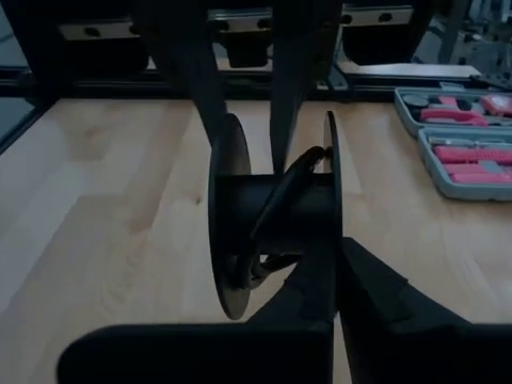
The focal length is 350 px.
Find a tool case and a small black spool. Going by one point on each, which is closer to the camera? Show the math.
Tool case: pixel (462, 108), depth ≈ 52.1 cm
Small black spool: pixel (274, 214), depth ≈ 11.7 cm
Comparison: 11.7 < 52.1
Closer: small black spool
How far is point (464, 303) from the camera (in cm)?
28.2
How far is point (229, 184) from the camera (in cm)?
12.5
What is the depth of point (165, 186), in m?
0.374
